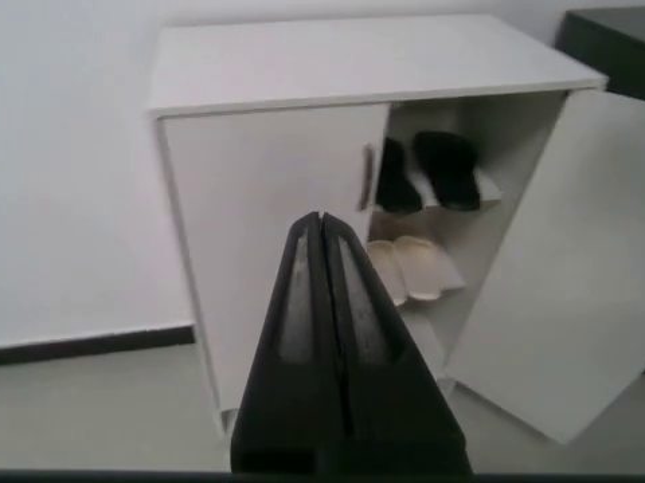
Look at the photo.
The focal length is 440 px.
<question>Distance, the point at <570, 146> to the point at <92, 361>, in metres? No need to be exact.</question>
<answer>~1.06 m</answer>
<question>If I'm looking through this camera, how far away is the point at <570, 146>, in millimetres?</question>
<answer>The point at <570, 146> sits about 568 mm away.</answer>
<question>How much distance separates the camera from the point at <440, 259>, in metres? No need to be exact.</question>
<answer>Somewhere near 0.89 m.</answer>
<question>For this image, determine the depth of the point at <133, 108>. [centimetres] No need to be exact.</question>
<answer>67 cm from the camera.</answer>
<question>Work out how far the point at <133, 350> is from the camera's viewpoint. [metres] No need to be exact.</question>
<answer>Estimated at 1.05 m.</answer>
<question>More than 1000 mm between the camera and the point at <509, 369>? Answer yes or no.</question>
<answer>no</answer>
